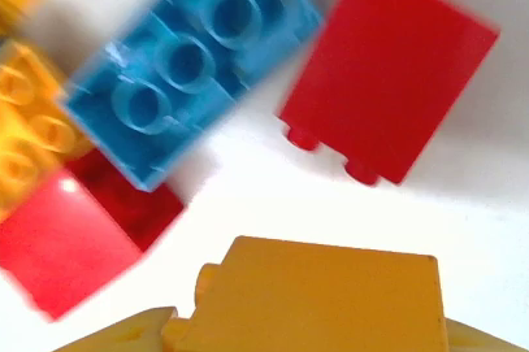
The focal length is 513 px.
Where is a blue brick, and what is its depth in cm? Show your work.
Pixel: (194, 96)
Edge pixels: (147, 10), (234, 101)
Size in pixels = √((234 - 147)² + (101 - 10)²) = 126 px
Physical size ≈ 2.9 cm
Distance from the camera = focal length · physical size / size in pixels = 513 · 2.9 / 126 = 11.8 cm
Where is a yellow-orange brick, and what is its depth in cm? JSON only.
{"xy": [317, 330], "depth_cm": 7.7}
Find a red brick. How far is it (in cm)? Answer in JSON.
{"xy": [389, 70], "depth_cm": 10.5}
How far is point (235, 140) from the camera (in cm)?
14.9
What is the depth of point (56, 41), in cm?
14.8
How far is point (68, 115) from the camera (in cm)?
13.6
